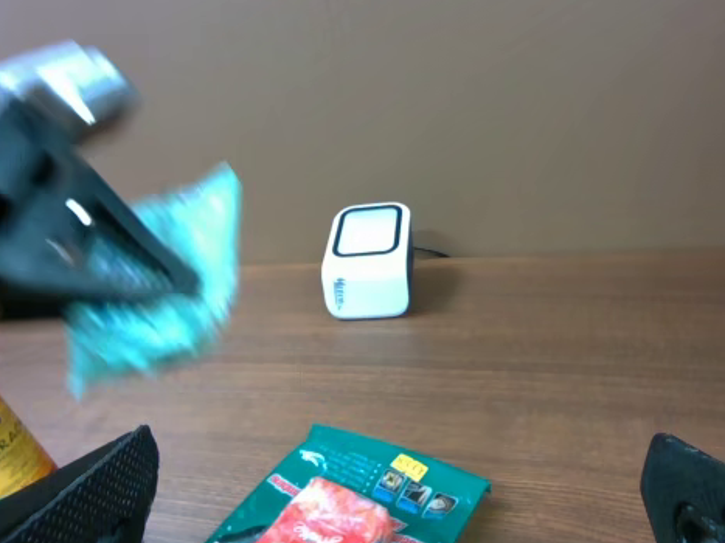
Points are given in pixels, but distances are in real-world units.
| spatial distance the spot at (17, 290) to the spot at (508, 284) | 451 mm |
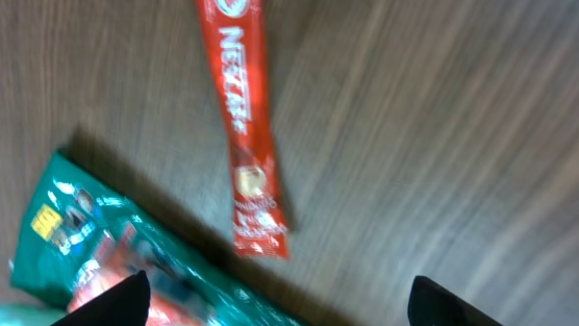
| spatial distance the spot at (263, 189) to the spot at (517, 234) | 131 mm |
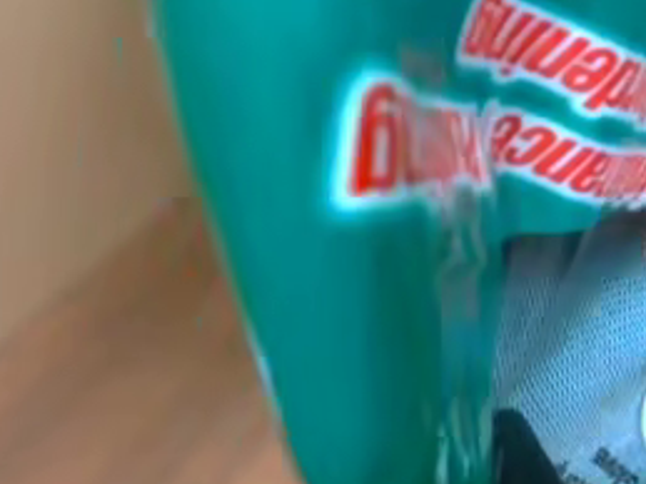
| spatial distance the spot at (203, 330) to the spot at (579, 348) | 722 mm |
